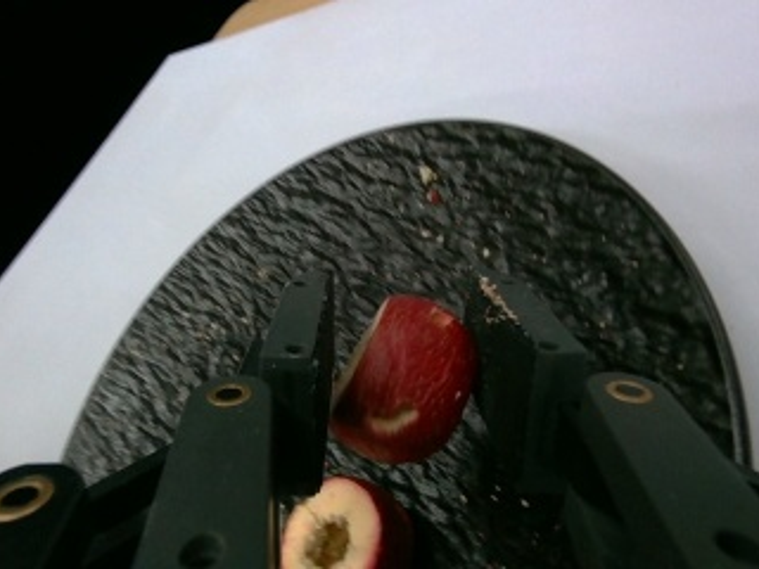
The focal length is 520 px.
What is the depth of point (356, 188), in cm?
18.5
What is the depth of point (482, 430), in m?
0.120
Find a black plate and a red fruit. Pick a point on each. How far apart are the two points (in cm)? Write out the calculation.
Black plate: pixel (430, 200), depth ~ 16.2 cm
Red fruit: pixel (402, 390), depth ~ 8.5 cm
Difference across the image ~ 4.6 cm
Depth difference = 16.2 - 8.5 = 7.7 cm
Total distance = sqrt(difference across the image**2 + depth difference**2) = sqrt(4.6**2 + 7.7**2) = 9.0 cm
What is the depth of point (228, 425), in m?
0.063
